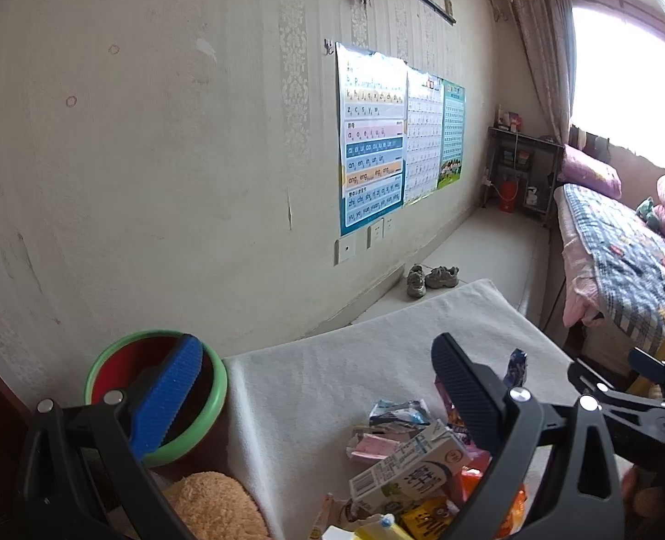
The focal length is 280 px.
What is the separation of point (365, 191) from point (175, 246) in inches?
24.54

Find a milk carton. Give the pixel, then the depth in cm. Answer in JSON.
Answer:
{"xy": [407, 468], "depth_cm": 19.5}

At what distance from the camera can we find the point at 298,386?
37.4cm

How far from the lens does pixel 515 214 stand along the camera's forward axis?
2.160 m

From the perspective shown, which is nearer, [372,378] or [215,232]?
[372,378]

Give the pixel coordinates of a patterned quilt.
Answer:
(617, 253)

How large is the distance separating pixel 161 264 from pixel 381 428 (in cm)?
47.6

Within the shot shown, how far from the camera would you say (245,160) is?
1.772 feet

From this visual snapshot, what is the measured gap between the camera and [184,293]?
1.786ft

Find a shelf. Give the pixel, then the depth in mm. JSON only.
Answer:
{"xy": [522, 170], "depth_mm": 2054}

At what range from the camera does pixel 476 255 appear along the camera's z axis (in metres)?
1.567

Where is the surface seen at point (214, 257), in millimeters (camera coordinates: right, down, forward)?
(-253, -27, 575)

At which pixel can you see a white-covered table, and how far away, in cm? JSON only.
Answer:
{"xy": [319, 381], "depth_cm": 38.2}

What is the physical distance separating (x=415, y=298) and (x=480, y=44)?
1.900 m

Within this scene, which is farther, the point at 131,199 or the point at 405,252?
the point at 405,252

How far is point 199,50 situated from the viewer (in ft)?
1.171

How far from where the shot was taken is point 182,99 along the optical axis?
0.384 meters

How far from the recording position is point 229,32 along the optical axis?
376 mm

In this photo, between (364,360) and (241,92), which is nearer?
(364,360)

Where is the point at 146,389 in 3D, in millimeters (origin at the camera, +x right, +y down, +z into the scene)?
(-58, 38, 69)

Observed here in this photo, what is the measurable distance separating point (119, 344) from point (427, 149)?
4.235 ft
